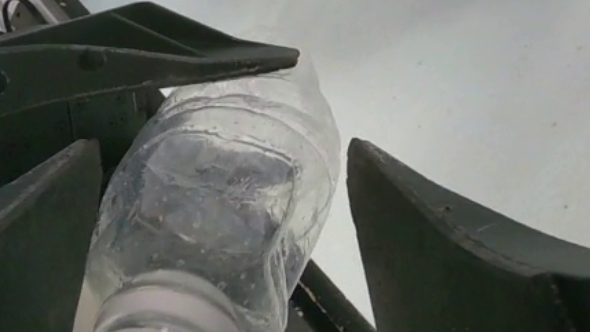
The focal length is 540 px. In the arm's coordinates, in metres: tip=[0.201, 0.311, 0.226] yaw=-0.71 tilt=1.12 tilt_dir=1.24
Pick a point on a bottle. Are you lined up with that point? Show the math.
Bottle: pixel (222, 197)
Spot straight below the gripper: (276, 148)
Gap right in the image ≈ -0.007 m
Gap up in the image ≈ -0.014 m
Image right, in the arm's axes = (cos(yaw), sin(yaw)) = (cos(-0.71), sin(-0.71)) = (0.758, -0.652)
Image up, in the arm's axes = (-sin(yaw), cos(yaw)) = (0.652, 0.758)
Move = gap right × image right + gap up × image up = -0.007 × (0.758, -0.652) + (-0.014) × (0.652, 0.758) = (-0.014, -0.006) m
New position = tip + move = (0.201, 0.311) + (-0.014, -0.006) = (0.187, 0.305) m
Length of the move = √((-0.014)² + (-0.006)²) = 0.015 m
Lined up (within 0.02 m)? 0.015 < 0.02, so yes
